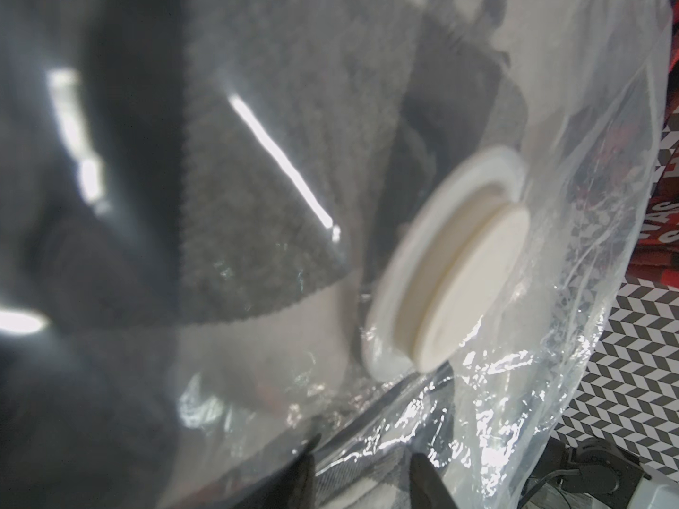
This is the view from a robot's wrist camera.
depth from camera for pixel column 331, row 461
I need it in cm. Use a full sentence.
The depth at pixel column 331, row 461 is 9.5 cm.
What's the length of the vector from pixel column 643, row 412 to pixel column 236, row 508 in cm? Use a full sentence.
Pixel column 236, row 508 lies at a distance from pixel column 643, row 412 of about 82.0 cm.
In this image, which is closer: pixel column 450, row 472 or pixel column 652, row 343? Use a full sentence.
Comparing how far pixel column 450, row 472 and pixel column 652, row 343 are from the camera, the nearer is pixel column 450, row 472.
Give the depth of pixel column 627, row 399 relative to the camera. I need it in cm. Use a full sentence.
Pixel column 627, row 399 has a depth from the camera of 61.4 cm.
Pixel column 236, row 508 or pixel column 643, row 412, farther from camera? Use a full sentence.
Comparing pixel column 643, row 412 and pixel column 236, row 508, the more distant object is pixel column 643, row 412.
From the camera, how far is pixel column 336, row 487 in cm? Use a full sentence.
Judging by eye, pixel column 336, row 487 is 9.8 cm from the camera.
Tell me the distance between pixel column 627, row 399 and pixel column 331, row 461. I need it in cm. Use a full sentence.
From pixel column 627, row 399 to pixel column 331, row 461 it is 77.9 cm.
